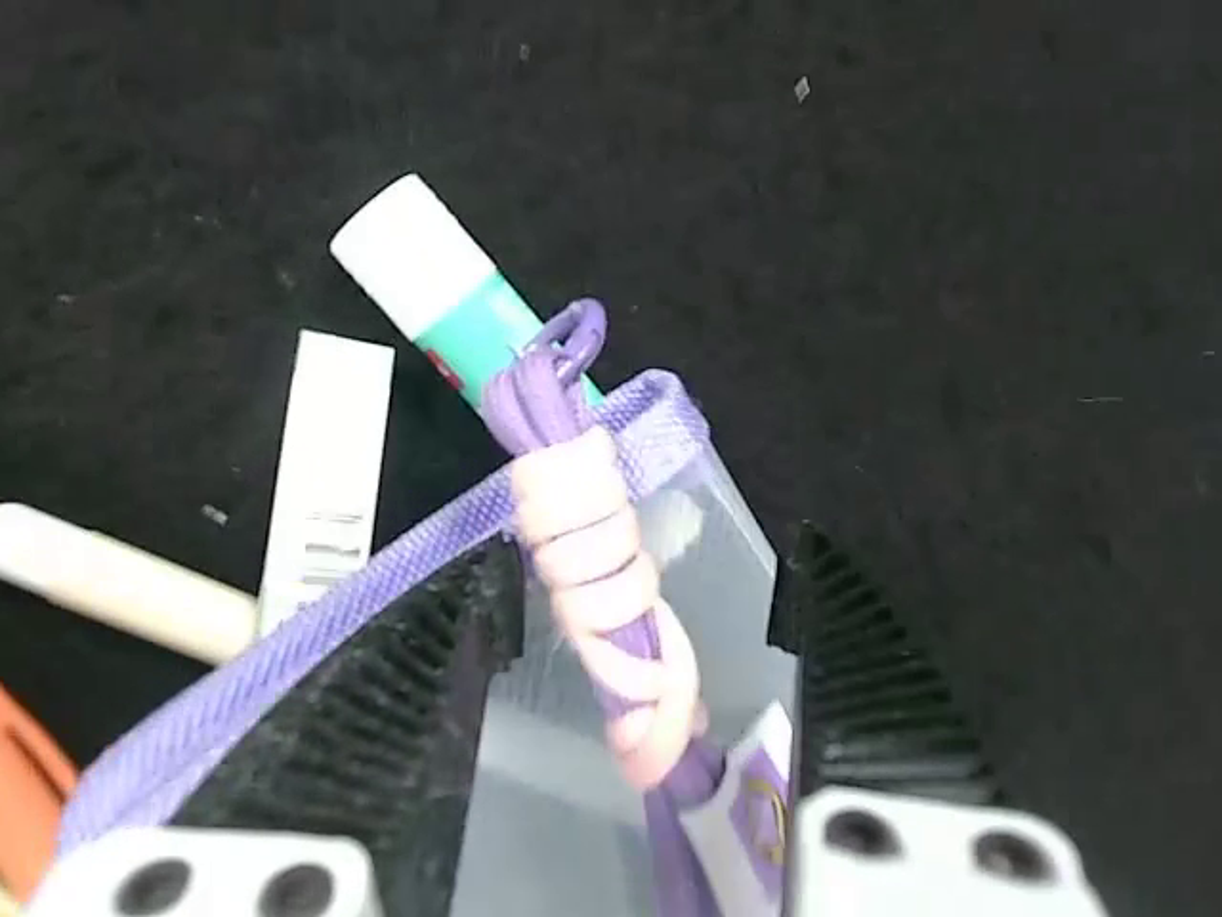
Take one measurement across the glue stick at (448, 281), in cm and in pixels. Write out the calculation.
Physical size ≈ 2.0 cm
Opposite edges: (398, 327), (483, 250)
Apparent size = √((483 − 398)² + (327 − 250)²) = 115 px
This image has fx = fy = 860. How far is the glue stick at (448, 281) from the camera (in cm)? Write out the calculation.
Depth = focal length × physical size ÷ apparent size = 860 × 2.0 ÷ 115 = 15.0 cm
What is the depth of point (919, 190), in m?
0.178
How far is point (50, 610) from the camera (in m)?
0.147
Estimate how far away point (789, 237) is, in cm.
17.3
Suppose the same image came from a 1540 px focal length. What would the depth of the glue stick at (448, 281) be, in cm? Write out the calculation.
Depth = focal length × physical size ÷ apparent size = 1540 × 2.0 ÷ 115 = 26.8 cm
